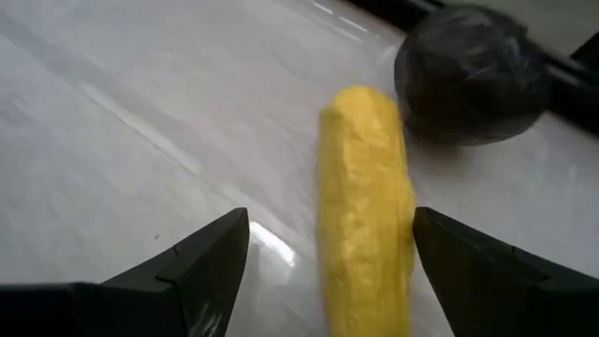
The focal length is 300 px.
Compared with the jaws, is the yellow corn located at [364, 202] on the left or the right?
I'm going with right.
